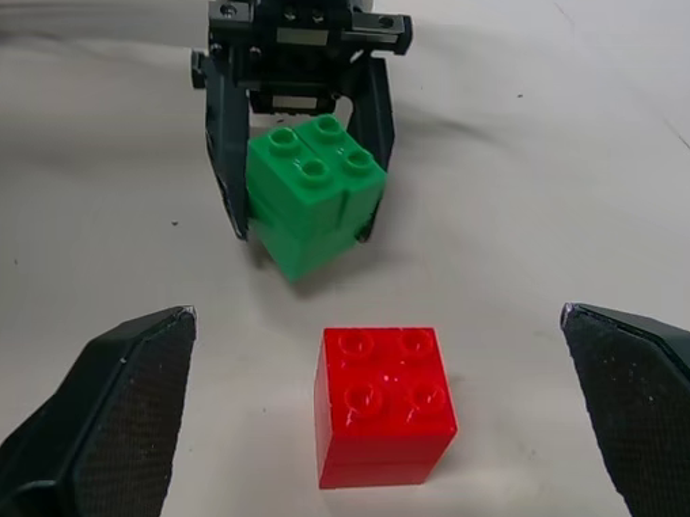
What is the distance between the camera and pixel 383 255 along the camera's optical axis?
211 millimetres

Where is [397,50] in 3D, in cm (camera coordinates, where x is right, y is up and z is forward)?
(2.0, 8.0, 20.7)

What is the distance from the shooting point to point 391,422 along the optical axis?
0.13 m

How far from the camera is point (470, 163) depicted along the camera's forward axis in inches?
9.84

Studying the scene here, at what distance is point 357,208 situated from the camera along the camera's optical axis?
0.18 m

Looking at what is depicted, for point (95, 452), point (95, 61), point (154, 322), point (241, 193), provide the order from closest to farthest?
point (95, 452) → point (154, 322) → point (241, 193) → point (95, 61)

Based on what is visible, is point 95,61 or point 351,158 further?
point 95,61

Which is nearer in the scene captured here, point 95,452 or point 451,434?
point 95,452

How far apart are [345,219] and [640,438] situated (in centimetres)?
11.6

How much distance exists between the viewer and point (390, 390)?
13.7cm

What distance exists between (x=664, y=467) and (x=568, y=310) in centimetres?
3.6

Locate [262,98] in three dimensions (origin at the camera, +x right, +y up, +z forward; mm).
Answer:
(-33, 65, 218)

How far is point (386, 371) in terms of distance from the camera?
14.1cm

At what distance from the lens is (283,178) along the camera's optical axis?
0.17 meters

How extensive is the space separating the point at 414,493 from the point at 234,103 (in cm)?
14.2

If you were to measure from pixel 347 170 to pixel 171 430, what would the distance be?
0.10 meters

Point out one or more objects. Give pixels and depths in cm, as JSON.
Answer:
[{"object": "red cube", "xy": [385, 406], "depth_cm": 13.4}]

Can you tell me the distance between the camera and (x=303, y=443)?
158mm
